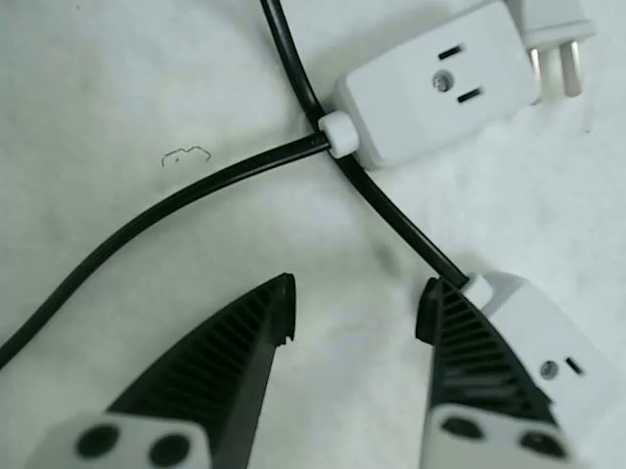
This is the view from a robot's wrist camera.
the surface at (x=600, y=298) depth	14.7 centimeters
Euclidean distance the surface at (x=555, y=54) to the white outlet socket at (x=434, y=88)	5.4 centimeters
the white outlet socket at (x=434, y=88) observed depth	11.7 centimeters
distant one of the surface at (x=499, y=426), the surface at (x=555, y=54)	the surface at (x=555, y=54)
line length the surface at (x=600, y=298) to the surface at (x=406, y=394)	7.2 centimeters
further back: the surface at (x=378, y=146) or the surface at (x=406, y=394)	the surface at (x=406, y=394)
